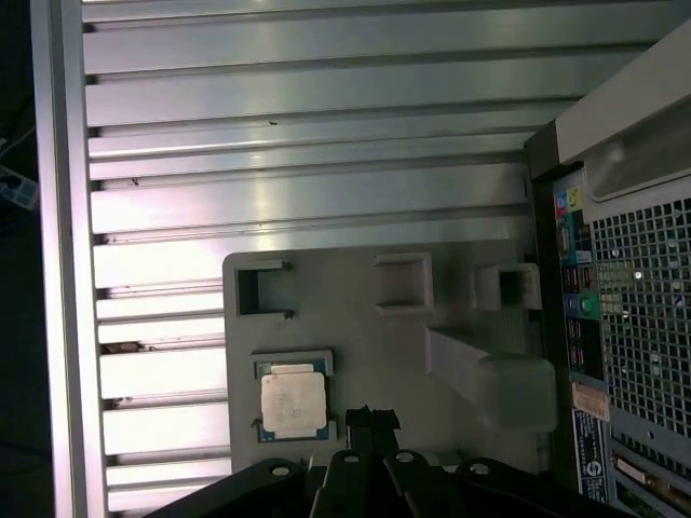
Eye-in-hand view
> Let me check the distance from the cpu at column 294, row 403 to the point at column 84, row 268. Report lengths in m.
Looks like 0.181 meters.
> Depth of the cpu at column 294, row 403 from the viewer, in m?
Its depth is about 0.286 meters.
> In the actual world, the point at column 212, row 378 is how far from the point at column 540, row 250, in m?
roughly 0.250 meters
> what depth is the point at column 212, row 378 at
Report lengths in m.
Roughly 0.306 meters.
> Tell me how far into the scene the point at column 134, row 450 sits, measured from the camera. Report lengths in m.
About 0.303 meters.
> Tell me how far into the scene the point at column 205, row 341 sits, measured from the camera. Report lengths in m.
It's about 0.308 meters away.
